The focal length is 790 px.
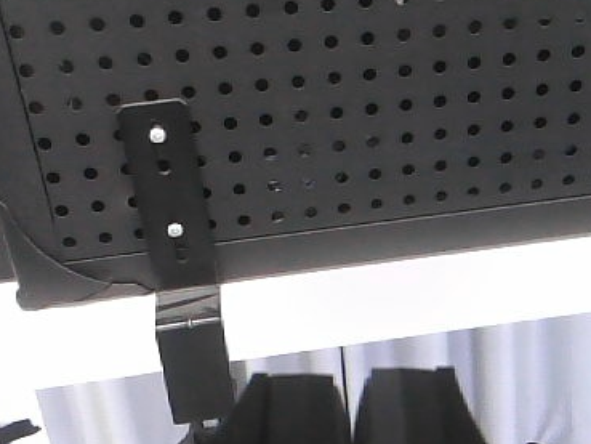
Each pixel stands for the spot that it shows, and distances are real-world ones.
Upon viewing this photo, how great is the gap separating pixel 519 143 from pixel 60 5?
20.9 centimetres

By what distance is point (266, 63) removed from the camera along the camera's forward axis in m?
0.339

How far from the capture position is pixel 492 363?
1.235 m

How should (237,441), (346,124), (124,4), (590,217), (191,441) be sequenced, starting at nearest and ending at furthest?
(237,441)
(124,4)
(346,124)
(590,217)
(191,441)

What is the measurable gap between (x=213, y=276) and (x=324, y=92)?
10.1 cm

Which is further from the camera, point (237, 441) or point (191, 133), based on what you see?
point (191, 133)

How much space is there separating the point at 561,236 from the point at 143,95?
0.212 metres

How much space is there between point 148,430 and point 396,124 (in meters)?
1.046

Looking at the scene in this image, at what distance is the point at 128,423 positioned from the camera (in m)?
1.261

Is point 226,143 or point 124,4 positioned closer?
point 124,4

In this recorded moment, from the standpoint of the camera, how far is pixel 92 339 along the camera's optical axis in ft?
1.218

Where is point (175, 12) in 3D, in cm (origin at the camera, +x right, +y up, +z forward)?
(-5.0, 8.7, 33.2)

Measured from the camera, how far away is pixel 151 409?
4.203 feet

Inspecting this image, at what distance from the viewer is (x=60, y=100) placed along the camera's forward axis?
341 mm

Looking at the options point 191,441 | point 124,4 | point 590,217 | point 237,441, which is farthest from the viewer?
point 191,441

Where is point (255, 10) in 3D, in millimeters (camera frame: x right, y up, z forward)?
(-17, 89, 334)

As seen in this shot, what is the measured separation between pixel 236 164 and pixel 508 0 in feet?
0.456

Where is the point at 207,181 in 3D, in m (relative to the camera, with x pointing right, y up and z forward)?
(-0.040, 0.018, 0.360)

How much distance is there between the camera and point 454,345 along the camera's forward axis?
1234 mm

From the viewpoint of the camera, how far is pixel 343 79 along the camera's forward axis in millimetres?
344

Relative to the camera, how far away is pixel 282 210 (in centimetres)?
36.8

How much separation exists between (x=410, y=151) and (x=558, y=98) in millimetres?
72

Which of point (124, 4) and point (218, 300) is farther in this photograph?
point (218, 300)
